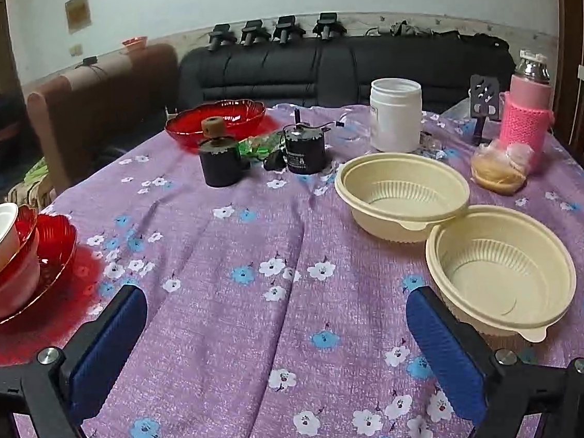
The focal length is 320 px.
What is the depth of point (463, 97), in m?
1.243
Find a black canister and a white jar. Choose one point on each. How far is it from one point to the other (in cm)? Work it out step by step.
Black canister: pixel (305, 152), depth ≈ 44.7 cm
White jar: pixel (395, 123), depth ≈ 45.8 cm
Gap across the image ≈ 15.1 cm
Depth gap = 45.8 − 44.7 = 1.1 cm
Straight-line distance = √(gap across the image² + depth gap²) = √(15.1² + 1.1²) = 15.1 cm
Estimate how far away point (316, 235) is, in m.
0.336
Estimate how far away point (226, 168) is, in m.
0.446
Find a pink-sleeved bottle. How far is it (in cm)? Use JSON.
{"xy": [527, 118], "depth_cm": 34.1}
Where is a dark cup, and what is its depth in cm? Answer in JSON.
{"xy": [222, 162], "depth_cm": 44.1}
